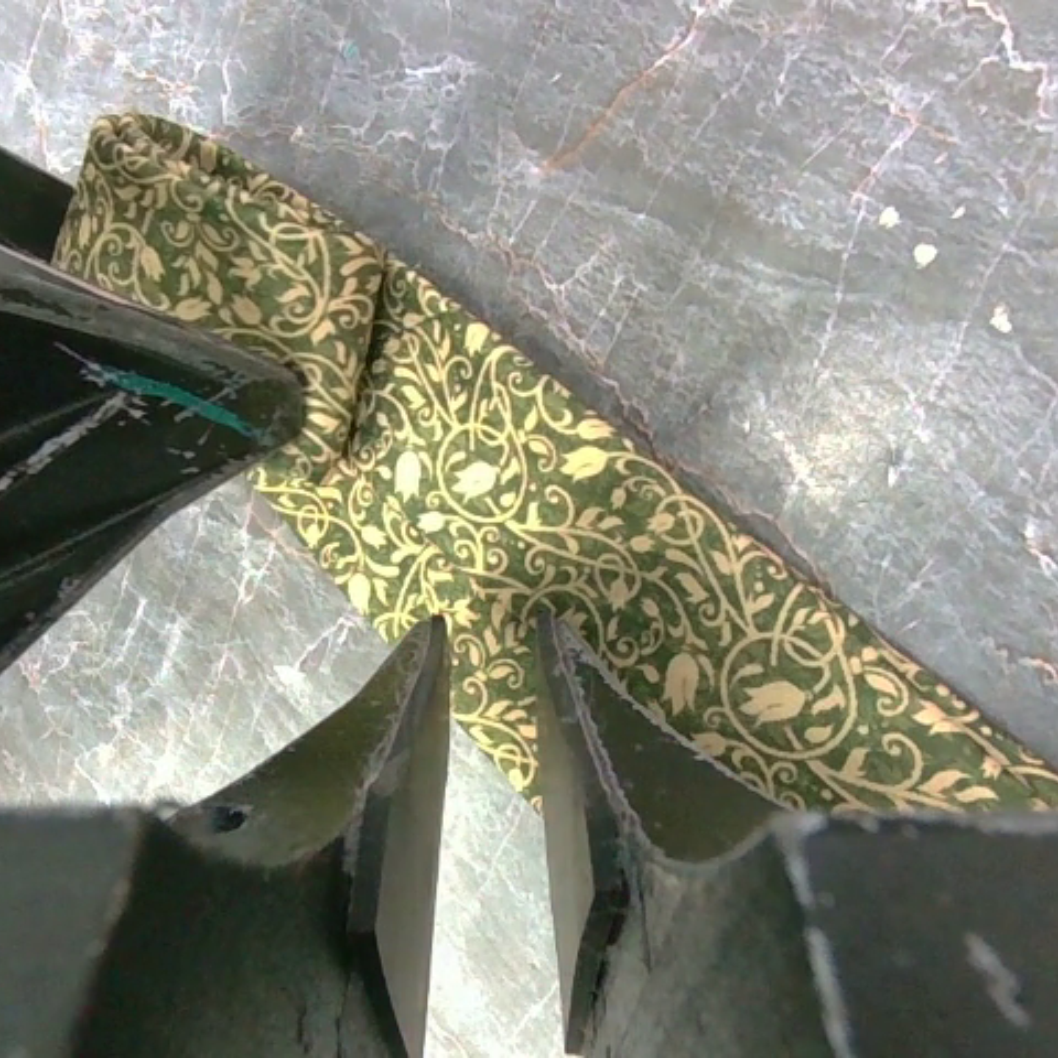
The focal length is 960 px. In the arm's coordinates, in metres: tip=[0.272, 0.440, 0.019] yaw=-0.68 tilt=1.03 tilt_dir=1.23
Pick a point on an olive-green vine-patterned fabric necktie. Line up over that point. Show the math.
Olive-green vine-patterned fabric necktie: at (477, 508)
Spot straight below the gripper: (506, 637)
Offset right in the picture ≈ -0.004 m
Offset up in the picture ≈ 0.021 m
Picture right, in the arm's axes = (cos(yaw), sin(yaw)) = (cos(-0.68), sin(-0.68)) = (0.778, -0.629)
Picture up, in the arm's axes = (-sin(yaw), cos(yaw)) = (0.629, 0.778)
Move = offset right · picture right + offset up · picture up = -0.004 · (0.778, -0.629) + 0.021 · (0.629, 0.778) = (0.010, 0.019) m
New position = tip + move = (0.272, 0.440) + (0.010, 0.019) = (0.282, 0.459) m
Length of the move = √(0.010² + 0.019²) = 0.021 m
Lined up to begin with (within 0.02 m)? 0.021 ≥ 0.02, so no
